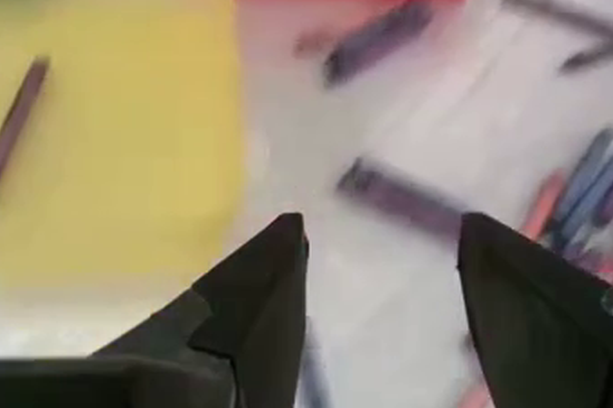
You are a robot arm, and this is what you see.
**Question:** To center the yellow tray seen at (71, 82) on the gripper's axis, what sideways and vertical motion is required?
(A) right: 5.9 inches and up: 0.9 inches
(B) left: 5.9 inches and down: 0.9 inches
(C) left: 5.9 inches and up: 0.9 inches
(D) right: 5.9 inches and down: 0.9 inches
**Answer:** B

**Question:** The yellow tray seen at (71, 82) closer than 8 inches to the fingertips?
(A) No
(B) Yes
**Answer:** A

